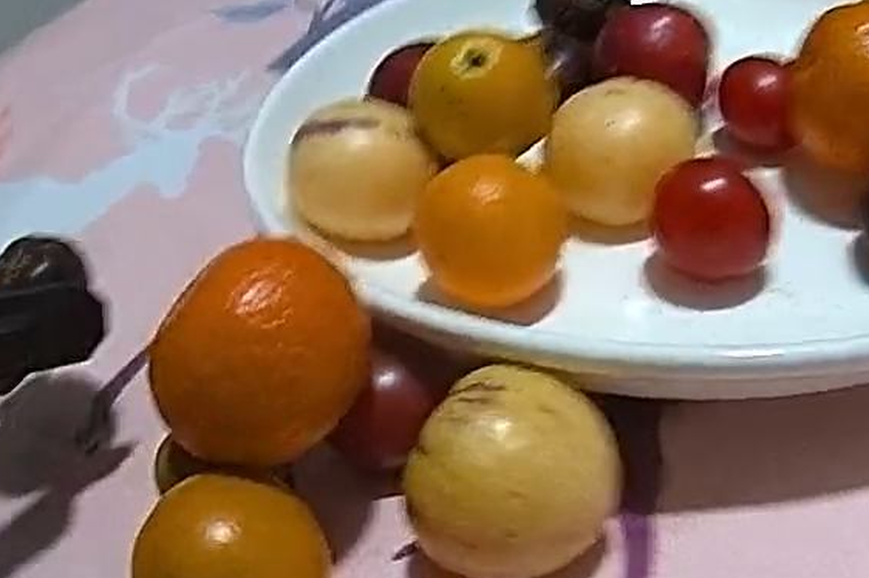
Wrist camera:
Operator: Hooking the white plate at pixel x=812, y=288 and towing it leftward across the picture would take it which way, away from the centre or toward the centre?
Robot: Toward the centre.
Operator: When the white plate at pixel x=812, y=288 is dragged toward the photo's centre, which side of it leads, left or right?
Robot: Left.
